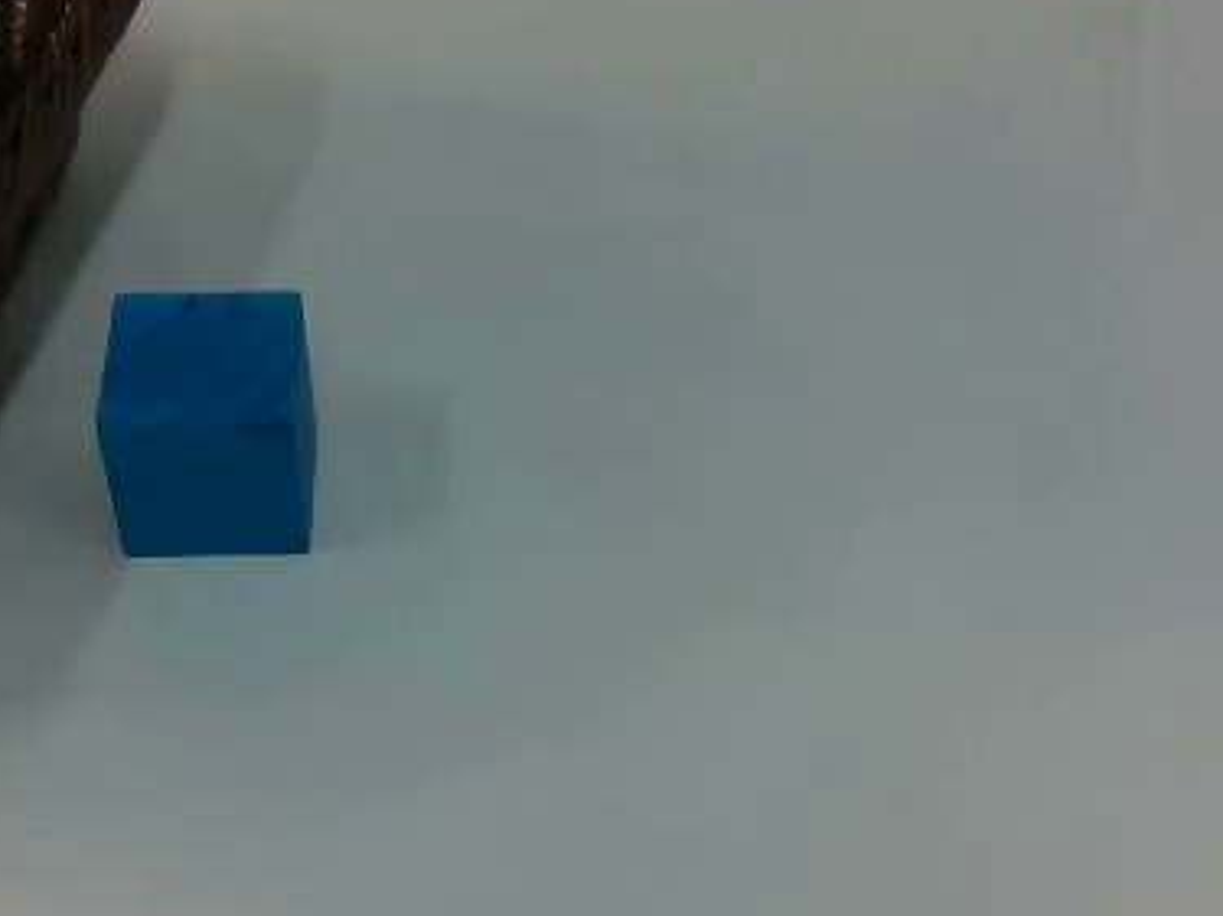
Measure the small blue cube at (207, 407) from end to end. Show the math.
Actual size ≈ 6.4 cm
Edges: (207, 295), (207, 552)
Size in the image = 552 − 295 = 257 px
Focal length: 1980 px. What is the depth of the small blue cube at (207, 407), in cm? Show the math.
Depth = focal length × actual size ÷ size in the image = 1980 × 6.4 ÷ 257 = 49.3 cm
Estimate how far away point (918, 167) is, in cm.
60.4
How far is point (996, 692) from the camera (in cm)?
47.5
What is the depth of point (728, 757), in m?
0.462
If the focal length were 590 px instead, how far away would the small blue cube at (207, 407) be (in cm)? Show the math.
Depth = focal length × actual size ÷ size in the image = 590 × 6.4 ÷ 257 = 14.7 cm
